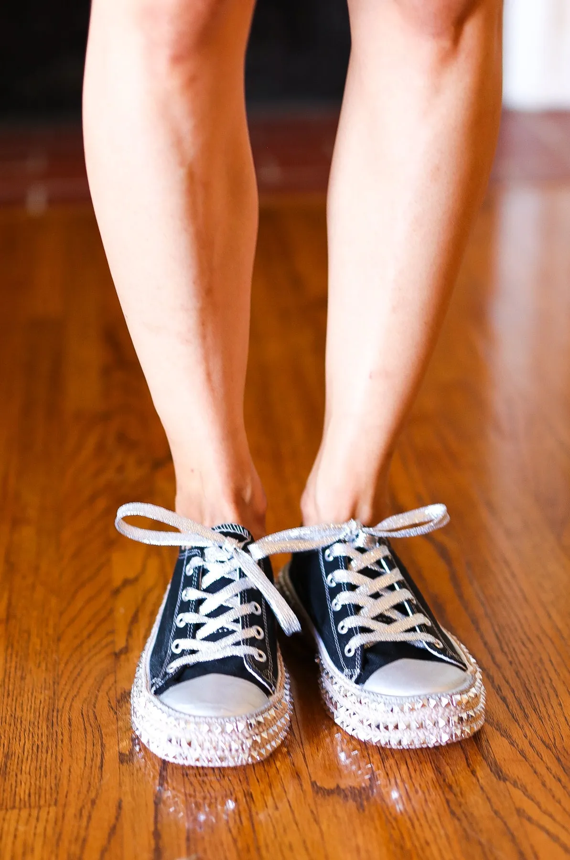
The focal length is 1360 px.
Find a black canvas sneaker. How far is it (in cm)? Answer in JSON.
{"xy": [210, 647], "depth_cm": 91.6}
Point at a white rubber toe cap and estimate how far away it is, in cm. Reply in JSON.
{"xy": [215, 696], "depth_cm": 88.9}
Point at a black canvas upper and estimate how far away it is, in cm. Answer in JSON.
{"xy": [330, 618], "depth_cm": 95.2}
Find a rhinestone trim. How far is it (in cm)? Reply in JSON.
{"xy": [399, 710], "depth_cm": 89.3}
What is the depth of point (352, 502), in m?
1.000
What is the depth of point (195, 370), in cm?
94.8
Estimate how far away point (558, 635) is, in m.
1.010
